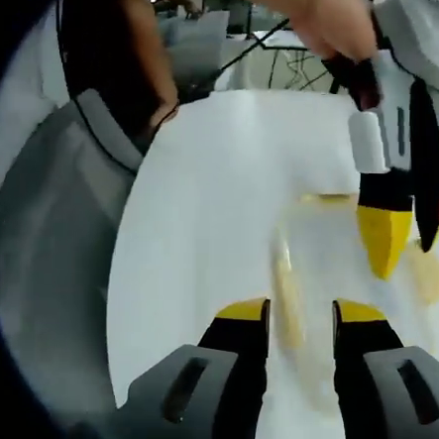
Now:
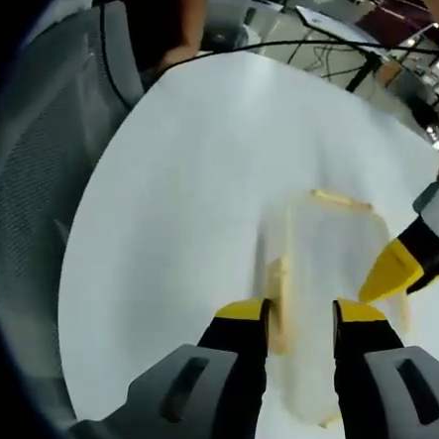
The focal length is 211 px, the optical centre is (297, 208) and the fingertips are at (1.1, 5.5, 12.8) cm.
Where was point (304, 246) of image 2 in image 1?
[309, 249]
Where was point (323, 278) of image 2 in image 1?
[332, 273]
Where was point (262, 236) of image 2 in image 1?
[270, 251]
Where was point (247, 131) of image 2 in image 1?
[240, 163]
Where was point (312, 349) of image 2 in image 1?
[325, 347]
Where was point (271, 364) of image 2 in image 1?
[277, 363]
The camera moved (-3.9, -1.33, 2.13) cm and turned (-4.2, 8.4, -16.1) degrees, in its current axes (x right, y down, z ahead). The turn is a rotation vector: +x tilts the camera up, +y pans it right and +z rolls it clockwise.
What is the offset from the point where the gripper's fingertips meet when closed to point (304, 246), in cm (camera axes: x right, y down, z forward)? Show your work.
Same point in image 1: (309, 249)
Lens distortion: small
Without the rotation = (309, 249) rotated by (4.2, -8.4, 16.1) degrees = (269, 231)
Parallax in x = 269 − 304 = -35 px
Pixels from centre = 269 − 297 = -28 px
Depth = (focal length × move right − pixels from centre × move ahead) / parallax = (211 × (-3.9) − (-28) × 2.13) / (-35) = (-822.9 − (-59.64)) / (-35) = -763.26 / (-35) = 21.8 cm
Right of the camera = (x − centre x) × depth / focal length = (304 − 297) × 21.8 / 211 = 0.7 cm
Down from the camera = (y − centre y) × depth / focal length = (246 − 208) × 21.8 / 211 = 3.9 cm
Offset = (right, down, depth) − fingertips = (0.7, 3.9, 21.8) − (1.1, 5.5, 12.8) = (-0.4, -1.6, 9.0) cm
Between the fingers? no
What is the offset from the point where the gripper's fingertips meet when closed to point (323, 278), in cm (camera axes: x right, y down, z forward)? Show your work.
Same point in image 1: (332, 273)
Lens distortion: small
Without the rotation = (332, 273) rotated by (4.2, -8.4, 16.1) degrees = (284, 259)
Parallax in x = 284 − 323 = -39 px
Pixels from centre = 284 − 297 = -13 px
Depth = (focal length × move right − pixels from centre × move ahead) / parallax = (211 × (-3.9) − (-13) × 2.13) / (-39) = (-822.9 − (-27.69)) / (-39) = -795.21 / (-39) = 20.4 cm
Right of the camera ≈ 2.6 cm
Down from the camera ≈ 7.1 cm
Offset = (right, down, depth) − fingertips = (2.6, 7.1, 20.4) − (1.1, 5.5, 12.8) = (1.5, 1.6, 7.6) cm
Between the fingers? no
